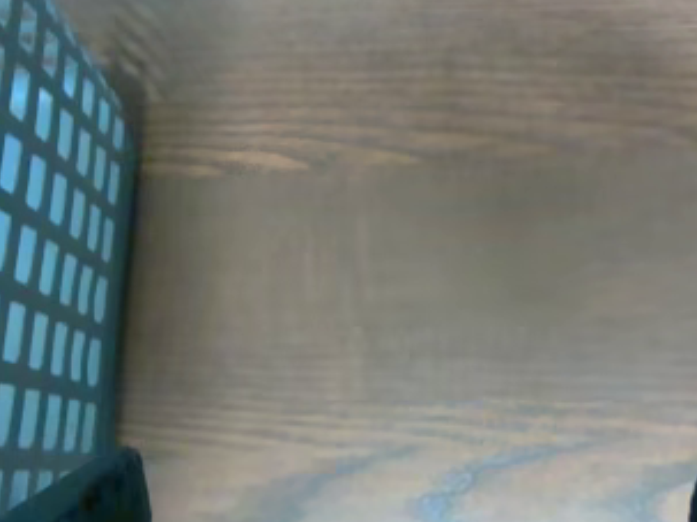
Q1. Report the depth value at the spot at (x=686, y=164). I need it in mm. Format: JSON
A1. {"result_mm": 452}

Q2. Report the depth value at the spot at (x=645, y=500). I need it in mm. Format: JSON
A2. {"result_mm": 410}

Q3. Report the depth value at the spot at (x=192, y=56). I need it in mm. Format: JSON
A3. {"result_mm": 537}

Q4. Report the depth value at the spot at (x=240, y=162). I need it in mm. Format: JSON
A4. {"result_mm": 509}

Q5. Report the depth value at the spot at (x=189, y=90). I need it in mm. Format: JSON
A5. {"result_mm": 530}

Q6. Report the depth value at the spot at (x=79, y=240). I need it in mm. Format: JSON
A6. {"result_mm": 414}

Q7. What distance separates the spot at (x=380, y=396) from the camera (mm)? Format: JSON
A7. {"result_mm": 451}

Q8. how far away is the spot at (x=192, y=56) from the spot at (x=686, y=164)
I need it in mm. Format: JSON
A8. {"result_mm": 346}

